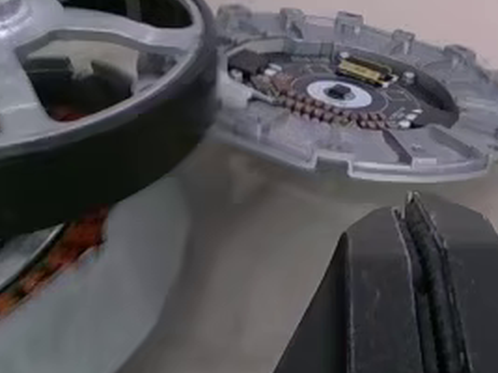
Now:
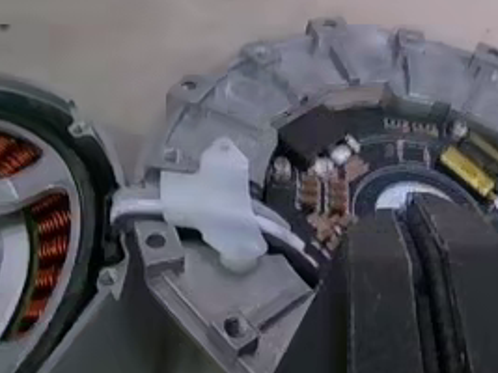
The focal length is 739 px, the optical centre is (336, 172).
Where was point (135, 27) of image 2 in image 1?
hidden
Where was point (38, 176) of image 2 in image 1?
hidden
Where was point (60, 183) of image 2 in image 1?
hidden
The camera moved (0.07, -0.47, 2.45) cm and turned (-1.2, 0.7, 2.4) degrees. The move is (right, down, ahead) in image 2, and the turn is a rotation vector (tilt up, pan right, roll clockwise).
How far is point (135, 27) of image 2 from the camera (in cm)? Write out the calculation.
In image 1: hidden, so can't triangulate
Estimated depth ≈ 19.7 cm
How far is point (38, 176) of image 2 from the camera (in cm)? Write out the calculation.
In image 1: hidden, so can't triangulate
Estimated depth ≈ 12.6 cm
